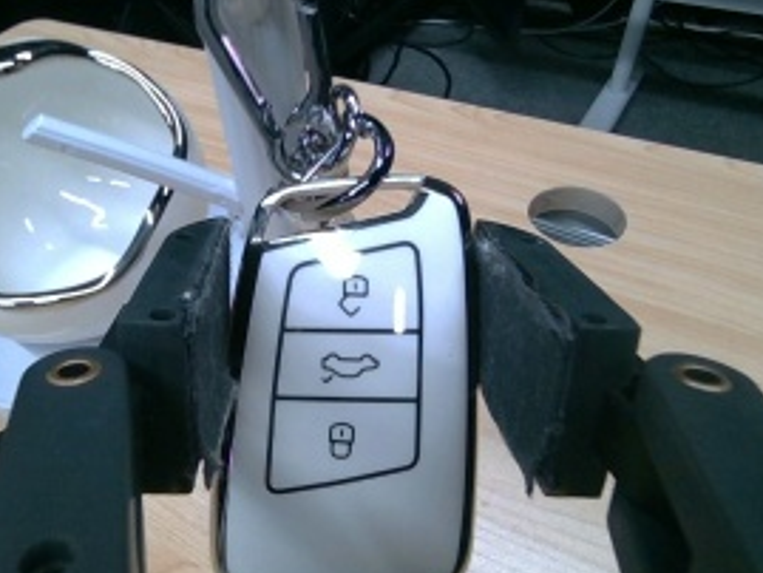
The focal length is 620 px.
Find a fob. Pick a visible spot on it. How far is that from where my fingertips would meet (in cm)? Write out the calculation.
Where the fingertips would meet: at (348, 285), depth ~ 11.2 cm
Fob: at (347, 480), depth ~ 8.4 cm
Ahead = object depth - fingertip depth = 8.4 - 11.2 = -2.8 cm
Right of the fingertips ~ -0.2 cm
Down from the fingertips ~ 2.5 cm
Total distance = sqrt(ahead**2 + right**2 + down**2) = sqrt((-2.8)**2 + (-0.2)**2 + 2.5**2) = 3.8 cm
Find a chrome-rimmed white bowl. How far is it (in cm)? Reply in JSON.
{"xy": [32, 228], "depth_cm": 30.6}
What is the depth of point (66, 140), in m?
0.136
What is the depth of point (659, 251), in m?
0.312
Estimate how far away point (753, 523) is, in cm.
5.0
